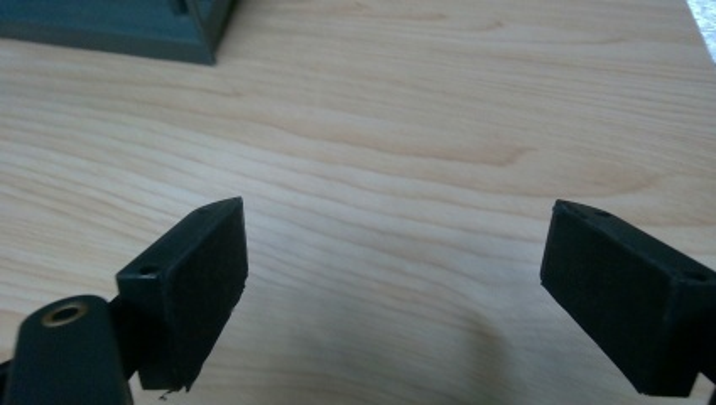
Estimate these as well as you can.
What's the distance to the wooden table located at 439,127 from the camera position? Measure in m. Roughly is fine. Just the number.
0.17

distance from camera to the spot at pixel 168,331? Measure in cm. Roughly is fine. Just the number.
6

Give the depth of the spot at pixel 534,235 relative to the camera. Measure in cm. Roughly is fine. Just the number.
14

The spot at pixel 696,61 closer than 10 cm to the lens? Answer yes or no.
No

